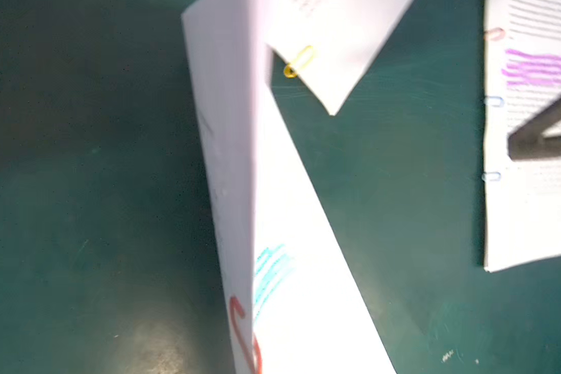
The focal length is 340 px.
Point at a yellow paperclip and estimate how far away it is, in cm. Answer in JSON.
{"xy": [306, 55], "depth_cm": 24.0}
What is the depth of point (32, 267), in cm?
19.0
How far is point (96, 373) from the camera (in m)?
0.207
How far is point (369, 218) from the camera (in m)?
0.272
